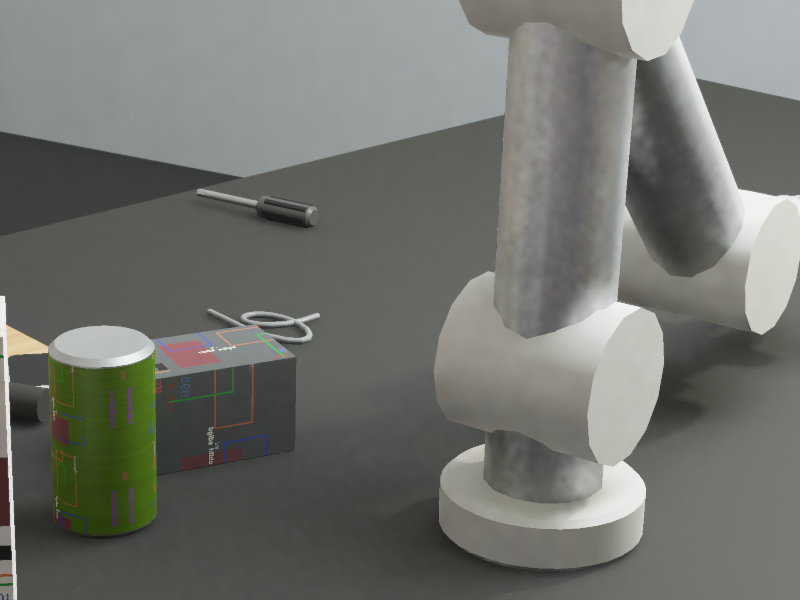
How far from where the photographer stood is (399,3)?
3.905 metres

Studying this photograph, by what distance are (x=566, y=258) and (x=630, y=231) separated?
0.268m

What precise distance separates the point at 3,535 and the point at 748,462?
56.9cm

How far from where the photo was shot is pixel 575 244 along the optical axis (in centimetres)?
114.6

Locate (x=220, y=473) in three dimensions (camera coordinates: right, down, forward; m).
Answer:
(-0.122, 0.118, 1.310)

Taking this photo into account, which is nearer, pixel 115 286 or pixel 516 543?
pixel 516 543

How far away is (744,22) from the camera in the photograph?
3.562m

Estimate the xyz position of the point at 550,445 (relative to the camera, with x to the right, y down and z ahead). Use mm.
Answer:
(93, 90, 1183)

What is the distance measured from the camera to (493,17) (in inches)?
44.43

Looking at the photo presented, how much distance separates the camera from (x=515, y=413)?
1.176 m

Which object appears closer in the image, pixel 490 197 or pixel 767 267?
pixel 767 267

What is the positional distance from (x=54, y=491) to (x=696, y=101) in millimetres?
480

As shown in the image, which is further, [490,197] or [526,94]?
[490,197]

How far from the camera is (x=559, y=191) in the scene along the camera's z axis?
1.135 metres

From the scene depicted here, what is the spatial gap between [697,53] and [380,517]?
2513mm

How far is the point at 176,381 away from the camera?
50.66 inches

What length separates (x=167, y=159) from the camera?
430.4cm
